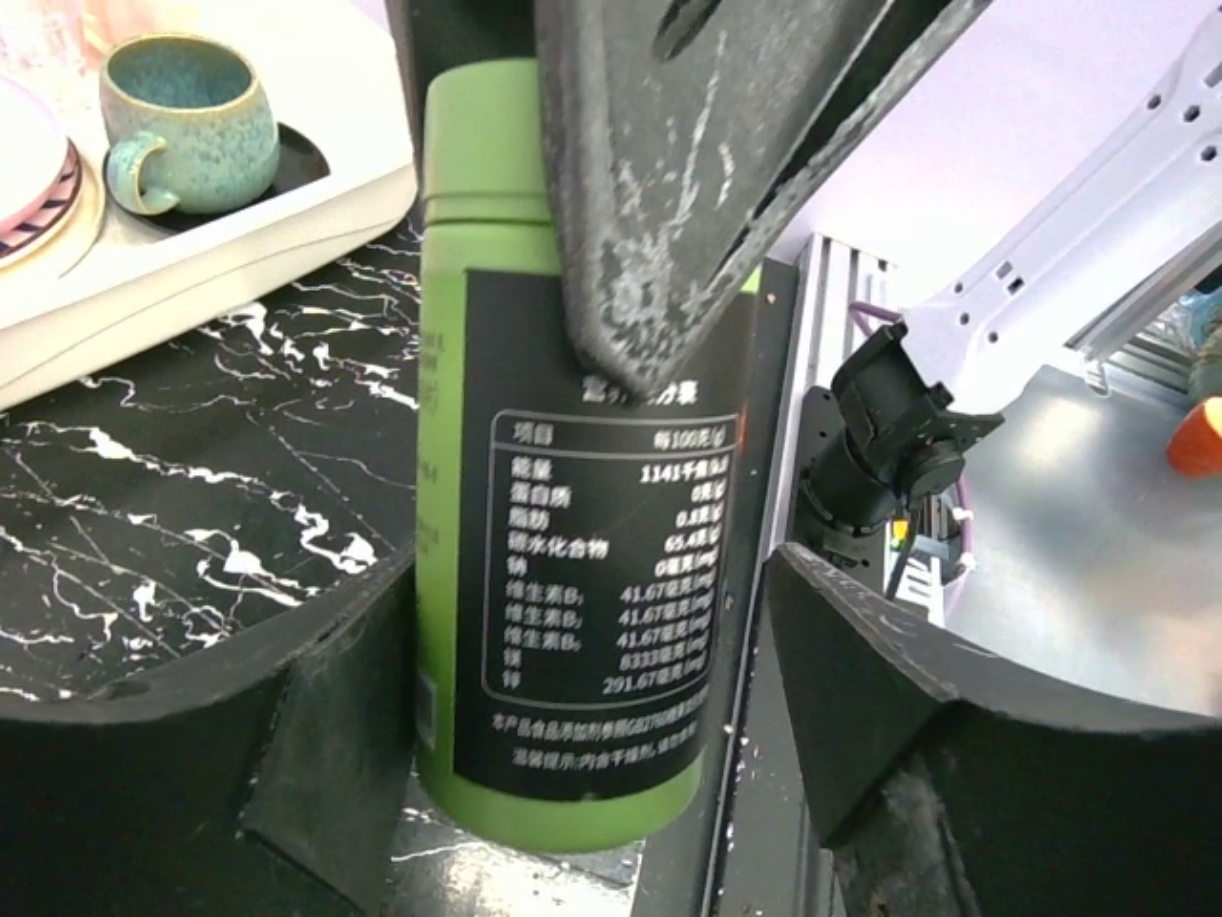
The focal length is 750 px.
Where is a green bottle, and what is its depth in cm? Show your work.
Location: (575, 505)
Edge pixels: (418, 453), (733, 459)
Span in the image = √((733 - 418)² + (459 - 453)²) = 315 px
Actual span ≈ 4.5 cm
Depth = focal length · actual span / span in the image = 750 · 4.5 / 315 = 10.7 cm
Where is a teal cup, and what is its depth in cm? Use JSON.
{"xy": [193, 132], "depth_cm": 46.8}
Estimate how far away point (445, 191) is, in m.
0.093
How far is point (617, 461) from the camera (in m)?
0.096
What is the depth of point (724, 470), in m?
0.106
